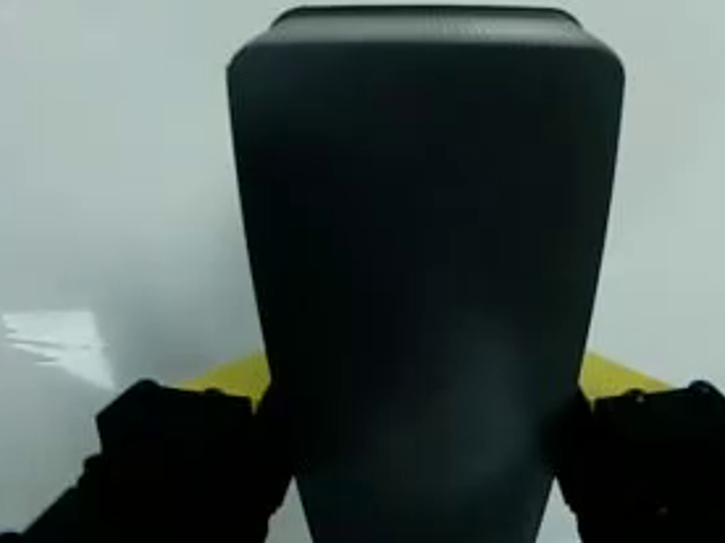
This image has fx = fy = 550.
> At what distance from the camera does the eraser near <426, 279> appear in centimeters? Just the number.
7.8
> What's the distance to the spot at pixel <151, 334> from the camera position in centimeters? Just the number.
20.1
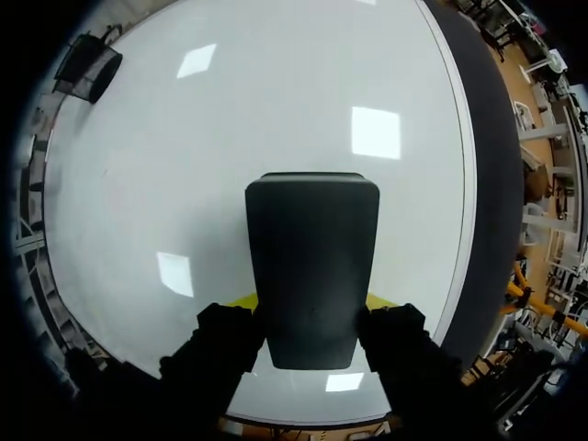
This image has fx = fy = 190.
> At what distance from the camera does the spot at pixel <360, 305> appear in centimeters? Just the number.
8.2
> What's the distance to the spot at pixel <377, 282> from the camera position in centimeters? Just the number.
12.0
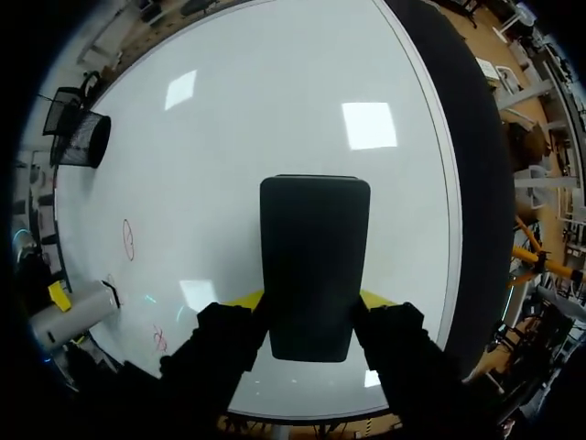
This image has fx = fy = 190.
> At what distance from the camera does the eraser near <313, 266> appear in centimeters? Just the number.
9.2
> What's the distance to the spot at pixel <179, 160> from the camera position in centimeters? Just the number.
13.9
